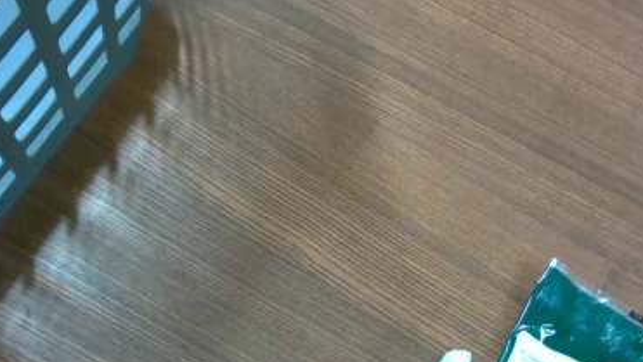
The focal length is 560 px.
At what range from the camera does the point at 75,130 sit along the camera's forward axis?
0.31 meters

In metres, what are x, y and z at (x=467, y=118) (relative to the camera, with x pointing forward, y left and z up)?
(0.362, -0.092, 0.039)

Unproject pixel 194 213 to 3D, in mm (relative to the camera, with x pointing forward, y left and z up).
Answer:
(311, 71, -19)

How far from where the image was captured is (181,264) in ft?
0.99

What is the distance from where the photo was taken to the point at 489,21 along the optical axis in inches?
15.41

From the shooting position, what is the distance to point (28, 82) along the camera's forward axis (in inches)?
8.74

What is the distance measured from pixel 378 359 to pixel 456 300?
5.7 centimetres

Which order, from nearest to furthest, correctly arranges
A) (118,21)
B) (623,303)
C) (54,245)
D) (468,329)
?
(118,21) → (54,245) → (468,329) → (623,303)

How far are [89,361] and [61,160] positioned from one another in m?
0.11

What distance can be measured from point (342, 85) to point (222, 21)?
8.6cm

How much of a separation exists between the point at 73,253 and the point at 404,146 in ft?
0.66

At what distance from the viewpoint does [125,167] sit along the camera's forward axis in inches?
12.35

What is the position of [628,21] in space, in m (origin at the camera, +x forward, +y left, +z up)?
(0.411, -0.217, 0.113)

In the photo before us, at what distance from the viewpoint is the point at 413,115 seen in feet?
1.17

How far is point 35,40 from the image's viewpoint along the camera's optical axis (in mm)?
210

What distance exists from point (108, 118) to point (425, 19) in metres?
0.21

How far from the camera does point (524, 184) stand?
353 mm

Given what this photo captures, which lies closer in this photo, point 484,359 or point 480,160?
point 484,359

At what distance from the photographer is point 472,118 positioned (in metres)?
0.36

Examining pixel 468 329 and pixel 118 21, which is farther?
pixel 468 329

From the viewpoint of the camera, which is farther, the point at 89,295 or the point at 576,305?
the point at 576,305

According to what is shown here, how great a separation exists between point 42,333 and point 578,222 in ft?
1.02

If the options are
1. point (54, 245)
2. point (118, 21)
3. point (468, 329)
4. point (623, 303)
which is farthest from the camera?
point (623, 303)
